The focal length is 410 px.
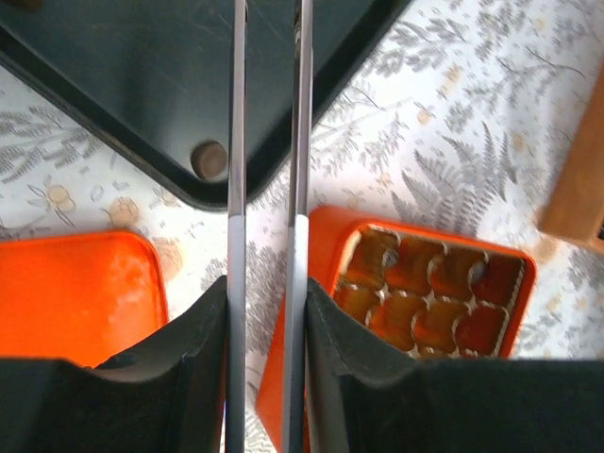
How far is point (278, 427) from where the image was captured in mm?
286

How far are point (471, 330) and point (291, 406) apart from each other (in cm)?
27.3

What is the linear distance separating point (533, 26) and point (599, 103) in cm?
10.3

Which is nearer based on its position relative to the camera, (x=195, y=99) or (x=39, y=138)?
(x=39, y=138)

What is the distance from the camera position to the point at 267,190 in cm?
28.5

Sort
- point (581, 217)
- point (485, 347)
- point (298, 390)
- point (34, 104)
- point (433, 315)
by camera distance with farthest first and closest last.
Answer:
point (581, 217), point (485, 347), point (433, 315), point (34, 104), point (298, 390)

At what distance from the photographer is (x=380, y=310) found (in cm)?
30.6

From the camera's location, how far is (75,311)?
0.24m

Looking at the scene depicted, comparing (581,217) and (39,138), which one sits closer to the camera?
(39,138)

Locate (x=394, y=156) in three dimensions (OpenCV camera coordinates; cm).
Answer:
(7.2, -5.5, 32.3)

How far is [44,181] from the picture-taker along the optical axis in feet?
0.74

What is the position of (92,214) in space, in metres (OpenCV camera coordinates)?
(-0.129, -0.007, 0.240)

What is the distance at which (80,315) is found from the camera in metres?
0.24

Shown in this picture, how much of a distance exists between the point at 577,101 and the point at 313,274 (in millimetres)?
313

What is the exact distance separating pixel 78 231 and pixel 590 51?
455mm

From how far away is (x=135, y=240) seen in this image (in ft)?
0.82

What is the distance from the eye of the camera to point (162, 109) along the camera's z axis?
0.798 ft

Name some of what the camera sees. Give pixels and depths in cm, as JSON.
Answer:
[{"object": "orange lid", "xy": [4, 293], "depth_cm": 22.5}, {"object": "orange box", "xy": [428, 283], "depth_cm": 30.9}]
